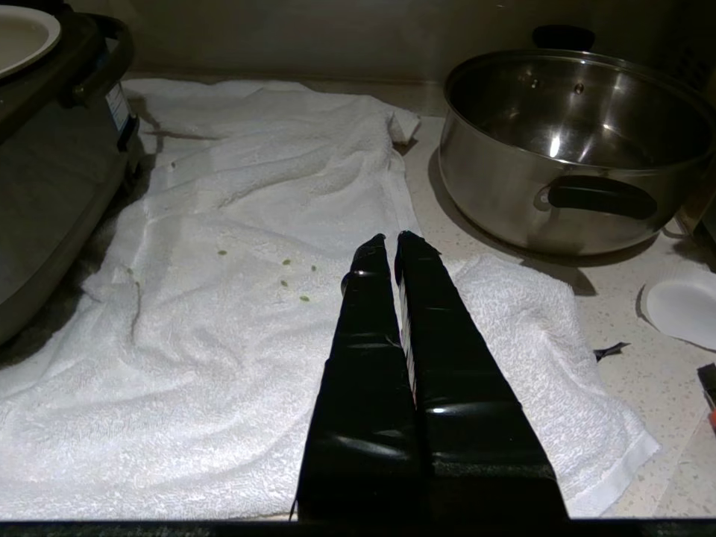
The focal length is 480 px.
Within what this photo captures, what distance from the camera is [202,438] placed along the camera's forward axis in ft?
1.041

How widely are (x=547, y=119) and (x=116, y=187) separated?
46.8 cm

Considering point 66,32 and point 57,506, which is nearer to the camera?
point 57,506

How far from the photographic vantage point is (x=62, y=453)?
0.309 metres

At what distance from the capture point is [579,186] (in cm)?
33.6

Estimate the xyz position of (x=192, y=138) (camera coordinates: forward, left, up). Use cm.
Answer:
(58.8, 20.3, 15.9)

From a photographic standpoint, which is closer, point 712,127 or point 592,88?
point 712,127

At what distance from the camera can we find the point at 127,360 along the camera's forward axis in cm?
35.8

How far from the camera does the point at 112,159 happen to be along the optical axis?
44.3cm

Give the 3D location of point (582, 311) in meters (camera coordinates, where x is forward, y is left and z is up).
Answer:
(0.412, -0.194, -0.037)

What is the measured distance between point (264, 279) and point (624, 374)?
0.999ft

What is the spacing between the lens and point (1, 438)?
0.316 meters

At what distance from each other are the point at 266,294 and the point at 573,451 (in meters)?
0.257

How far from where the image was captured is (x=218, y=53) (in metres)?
0.674

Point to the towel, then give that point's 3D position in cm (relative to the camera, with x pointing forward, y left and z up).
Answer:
[239, 313], at (39.3, 9.7, -3.7)

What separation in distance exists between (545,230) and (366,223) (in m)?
0.169

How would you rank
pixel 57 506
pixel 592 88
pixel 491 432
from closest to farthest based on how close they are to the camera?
pixel 491 432, pixel 57 506, pixel 592 88

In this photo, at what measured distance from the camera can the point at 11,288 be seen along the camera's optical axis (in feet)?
1.087
